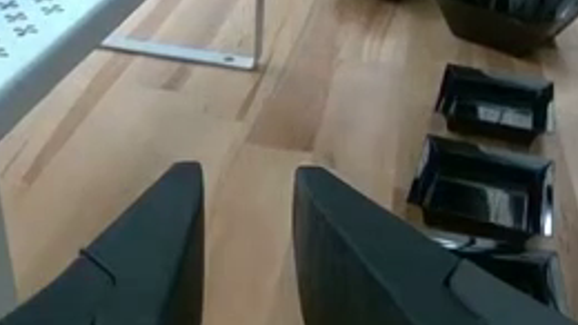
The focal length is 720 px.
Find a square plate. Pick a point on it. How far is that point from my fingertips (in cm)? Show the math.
Where the fingertips would meet: pixel (262, 204), depth ≈ 11.0 cm
Square plate: pixel (481, 192), depth ≈ 35.6 cm
Ahead = object depth - fingertip depth = 35.6 - 11.0 = 24.6 cm
Right of the fingertips ≈ 13.1 cm
Down from the fingertips ≈ 3.8 cm
Straight-line distance = √(ahead² + right² + down²) = √(24.6² + 13.1² + 3.8²) = 28.1 cm
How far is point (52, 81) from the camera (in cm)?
20.3
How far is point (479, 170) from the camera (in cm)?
36.5
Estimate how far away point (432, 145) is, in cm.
37.6
